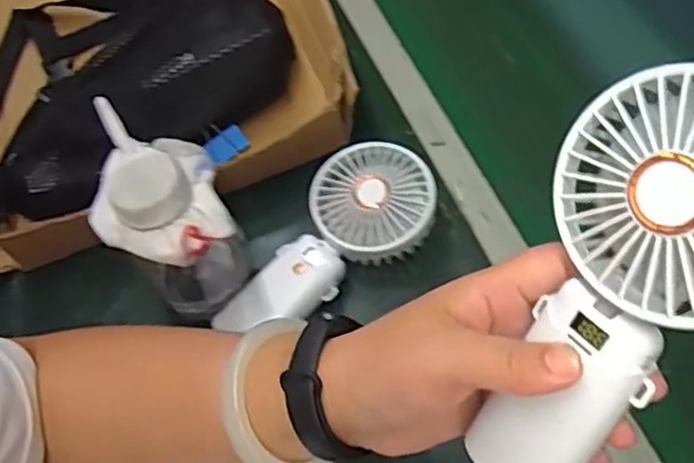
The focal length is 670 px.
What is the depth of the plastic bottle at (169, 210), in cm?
44.8
